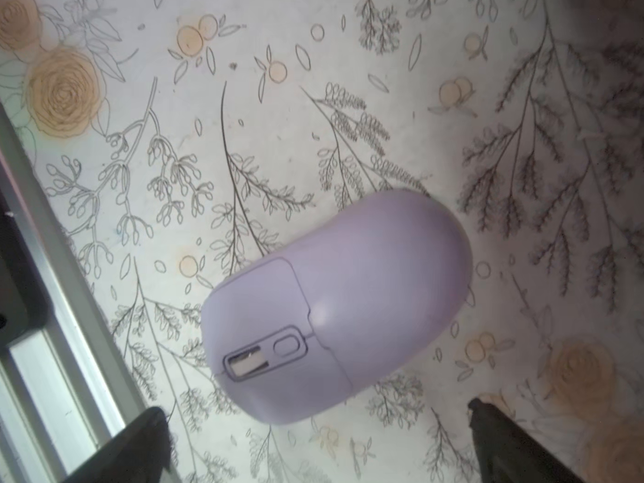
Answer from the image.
Question: Is the mouse within a radius of 4.9 cm around the gripper fingertips?
Answer: yes

